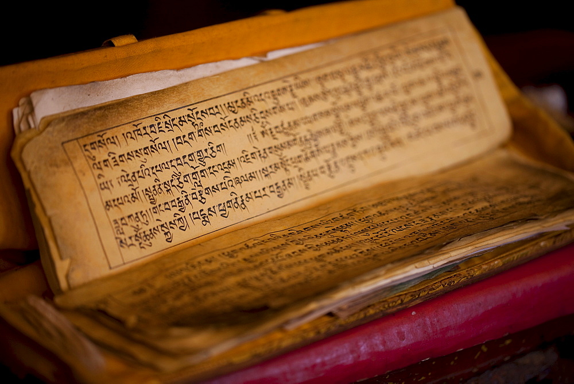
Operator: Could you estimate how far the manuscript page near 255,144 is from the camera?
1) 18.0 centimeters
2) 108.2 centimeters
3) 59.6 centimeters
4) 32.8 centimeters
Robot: 4
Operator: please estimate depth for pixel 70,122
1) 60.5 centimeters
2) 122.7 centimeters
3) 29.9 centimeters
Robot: 3
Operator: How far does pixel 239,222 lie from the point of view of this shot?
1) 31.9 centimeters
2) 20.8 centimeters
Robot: 1
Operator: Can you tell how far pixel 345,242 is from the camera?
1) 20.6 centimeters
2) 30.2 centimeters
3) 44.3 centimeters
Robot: 2
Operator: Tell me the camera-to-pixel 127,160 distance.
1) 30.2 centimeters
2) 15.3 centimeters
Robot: 1
